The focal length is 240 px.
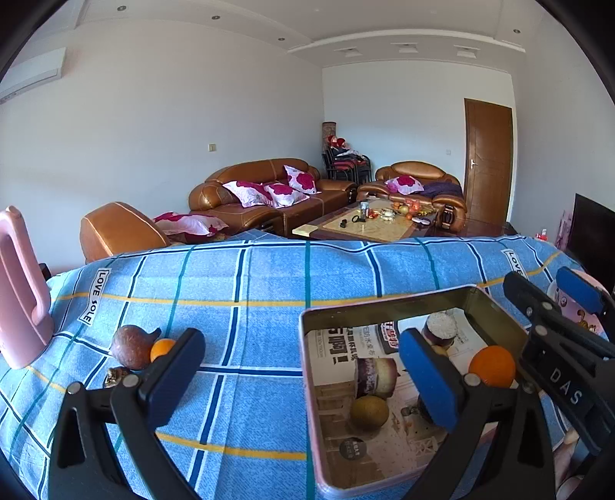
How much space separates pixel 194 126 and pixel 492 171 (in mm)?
4346

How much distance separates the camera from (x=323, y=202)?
2583 millimetres

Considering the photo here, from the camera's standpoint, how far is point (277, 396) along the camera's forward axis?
0.554ft

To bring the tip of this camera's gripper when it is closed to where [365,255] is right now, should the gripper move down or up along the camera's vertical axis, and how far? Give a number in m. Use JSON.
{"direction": "up", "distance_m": 0.043}

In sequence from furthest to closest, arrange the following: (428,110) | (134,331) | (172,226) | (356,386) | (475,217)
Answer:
1. (475,217)
2. (428,110)
3. (172,226)
4. (134,331)
5. (356,386)

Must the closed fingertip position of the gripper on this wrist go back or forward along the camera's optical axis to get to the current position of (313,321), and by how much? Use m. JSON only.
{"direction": "forward", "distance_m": 0.075}

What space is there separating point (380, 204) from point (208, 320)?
2039mm

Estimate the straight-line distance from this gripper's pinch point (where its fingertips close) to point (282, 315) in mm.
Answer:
114

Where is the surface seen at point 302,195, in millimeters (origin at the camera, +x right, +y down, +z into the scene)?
(20, -757, 2555)

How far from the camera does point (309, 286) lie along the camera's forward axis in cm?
25.4

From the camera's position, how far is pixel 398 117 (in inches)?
125.41

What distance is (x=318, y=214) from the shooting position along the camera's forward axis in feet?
8.314

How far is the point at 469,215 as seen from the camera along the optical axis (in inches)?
126.70

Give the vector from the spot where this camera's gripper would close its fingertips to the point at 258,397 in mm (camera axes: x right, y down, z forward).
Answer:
(-34, 74, 37)

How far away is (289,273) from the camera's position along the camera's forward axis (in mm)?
263

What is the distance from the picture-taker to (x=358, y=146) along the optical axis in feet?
12.382

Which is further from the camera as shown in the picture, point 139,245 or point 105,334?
point 139,245

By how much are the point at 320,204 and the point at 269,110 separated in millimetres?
1663

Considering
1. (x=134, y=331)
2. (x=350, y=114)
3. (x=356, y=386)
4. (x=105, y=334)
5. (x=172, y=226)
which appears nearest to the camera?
(x=356, y=386)

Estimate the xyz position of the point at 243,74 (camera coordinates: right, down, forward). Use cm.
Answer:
(-74.0, -245.3, 225.8)

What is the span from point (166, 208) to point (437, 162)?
3954 millimetres

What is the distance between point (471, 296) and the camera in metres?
0.211

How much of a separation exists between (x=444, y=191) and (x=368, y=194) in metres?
1.089

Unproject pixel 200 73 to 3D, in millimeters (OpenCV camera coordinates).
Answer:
(-1118, -2123, 1817)

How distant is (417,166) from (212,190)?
2.956m

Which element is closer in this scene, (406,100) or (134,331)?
(134,331)
